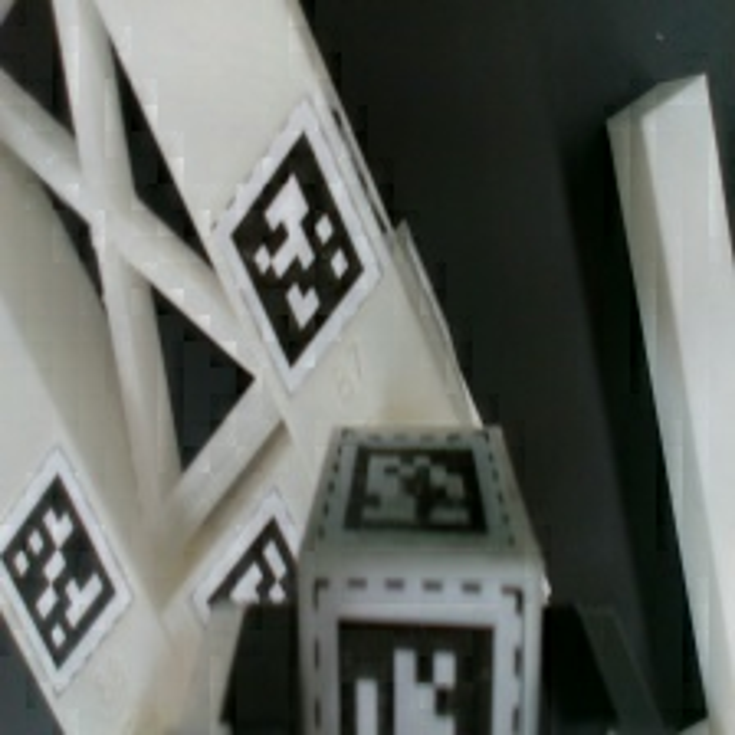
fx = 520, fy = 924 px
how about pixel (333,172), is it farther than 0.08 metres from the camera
Yes.

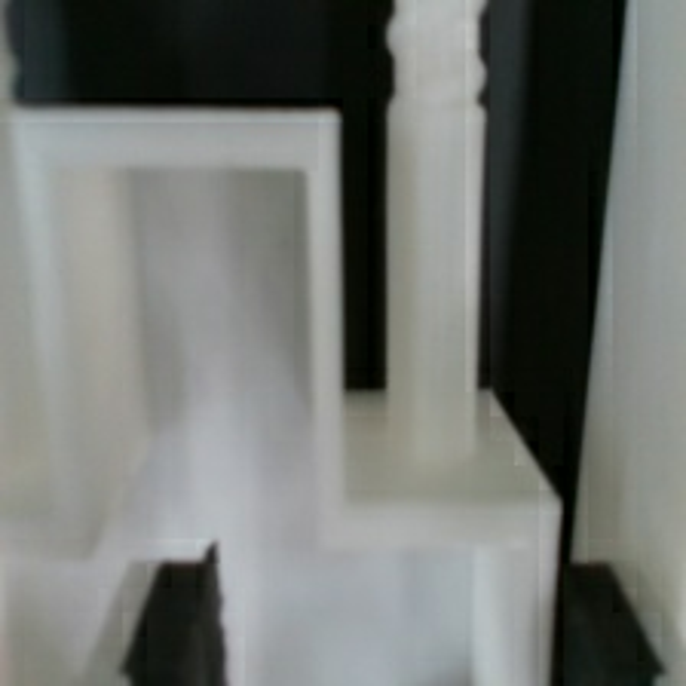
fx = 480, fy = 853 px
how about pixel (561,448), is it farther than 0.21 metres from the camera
No.

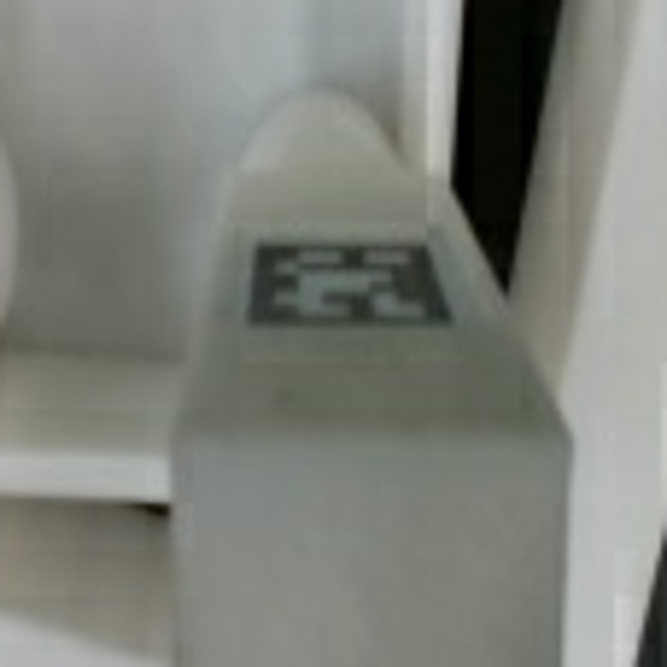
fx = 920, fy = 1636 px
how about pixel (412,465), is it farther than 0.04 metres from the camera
Yes.

